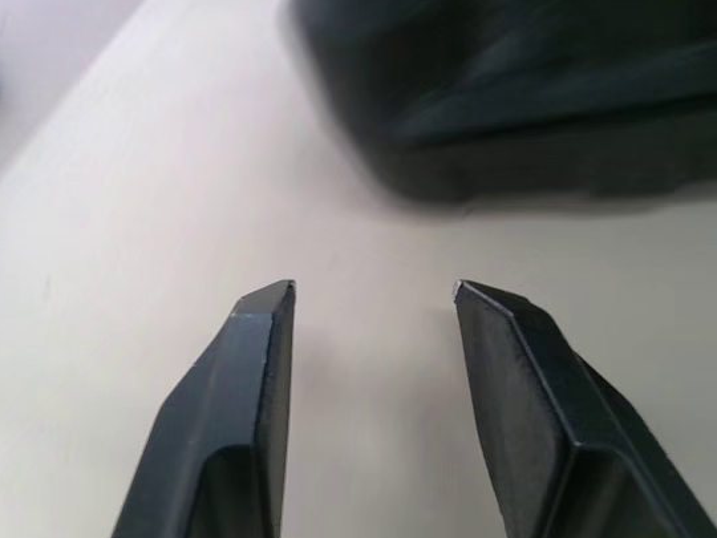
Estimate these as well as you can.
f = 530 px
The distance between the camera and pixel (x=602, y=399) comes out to 7 cm.
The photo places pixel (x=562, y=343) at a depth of 7 cm.
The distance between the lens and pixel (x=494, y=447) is 8 cm.
